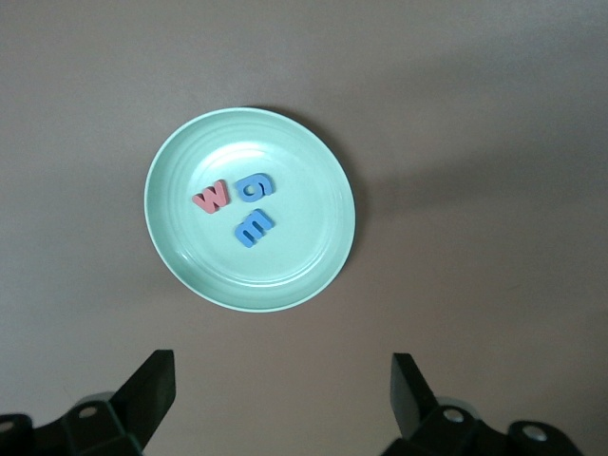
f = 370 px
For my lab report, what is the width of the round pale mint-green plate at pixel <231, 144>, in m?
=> roughly 0.197 meters
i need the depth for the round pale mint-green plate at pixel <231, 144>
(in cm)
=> 33.7 centimeters from the camera.
